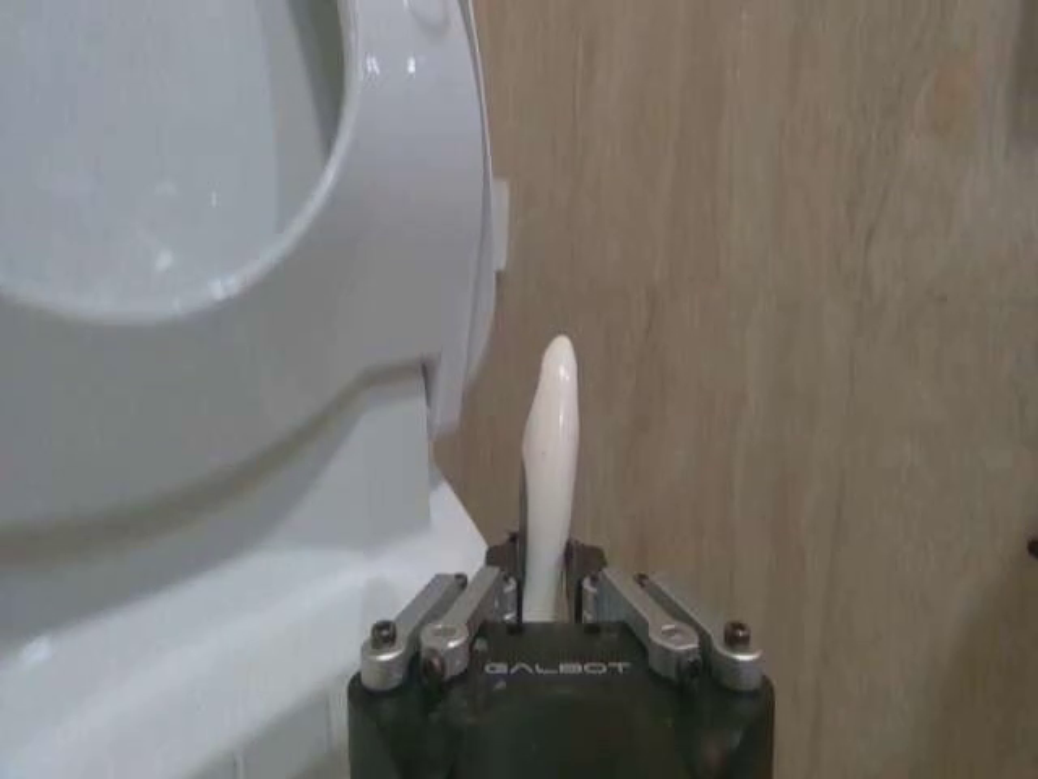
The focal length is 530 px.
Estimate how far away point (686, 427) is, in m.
0.56
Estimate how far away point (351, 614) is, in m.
0.28
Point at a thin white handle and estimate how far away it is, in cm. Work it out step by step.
Position in the image: (553, 422)
Edges: (526, 478), (574, 478)
Apparent size = 574 - 526 = 48 px
Physical size: about 1.9 cm
Distance = focal length * physical size / apparent size = 530 * 1.9 / 48 = 21.0 cm
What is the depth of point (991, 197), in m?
0.40
